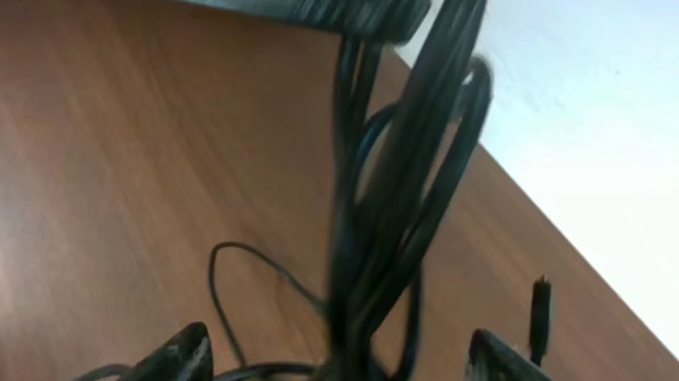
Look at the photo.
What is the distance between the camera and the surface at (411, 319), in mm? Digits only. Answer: 542
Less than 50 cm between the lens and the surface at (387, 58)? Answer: Nope.
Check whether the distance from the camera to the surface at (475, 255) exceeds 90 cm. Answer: Nope.
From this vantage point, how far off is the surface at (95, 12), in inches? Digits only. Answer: 28.5
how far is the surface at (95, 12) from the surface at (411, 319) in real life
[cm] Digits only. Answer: 66.6
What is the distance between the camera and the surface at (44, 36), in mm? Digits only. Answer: 671
